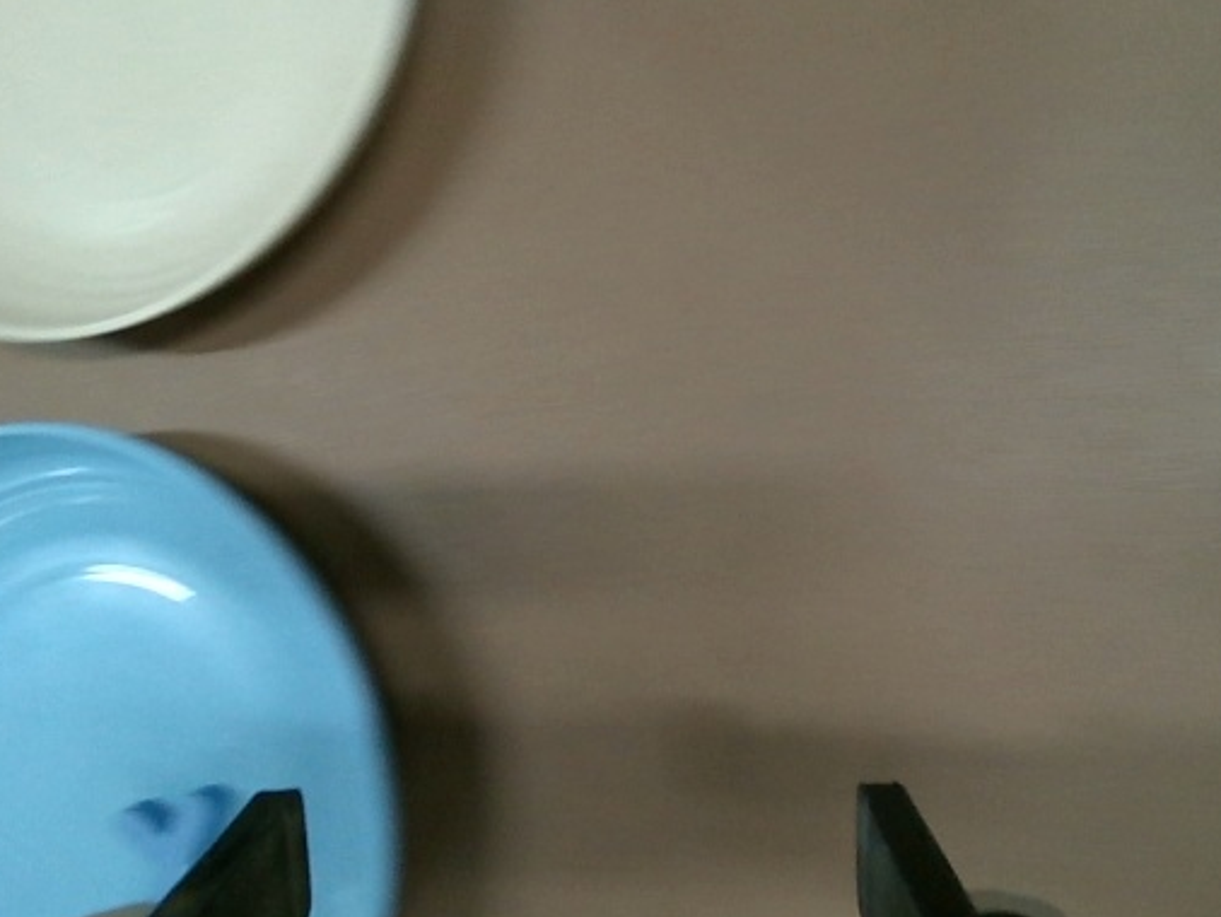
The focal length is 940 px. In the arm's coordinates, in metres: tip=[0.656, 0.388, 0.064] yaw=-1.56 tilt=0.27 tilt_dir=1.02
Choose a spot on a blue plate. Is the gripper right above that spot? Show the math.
Blue plate: pixel (104, 655)
Spot straight below the gripper: (664, 706)
Gap right in the image ≈ -0.164 m
Gap up in the image ≈ 0.008 m
Image right, in the arm's axes = (cos(yaw), sin(yaw)) = (cos(-1.56), sin(-1.56)) = (0.011, -1.000)
Image up, in the arm's axes = (-sin(yaw), cos(yaw)) = (1.000, 0.011)
Move = gap right · image right + gap up · image up = -0.164 · (0.011, -1.000) + 0.008 · (1.000, 0.011) = (0.006, 0.164) m
New position = tip + move = (0.656, 0.388) + (0.006, 0.164) = (0.662, 0.552) m
Distance to move = √(0.006² + 0.164²) = 0.164 m
Lined up (within 0.02 m)? 0.164 ≥ 0.02, so no
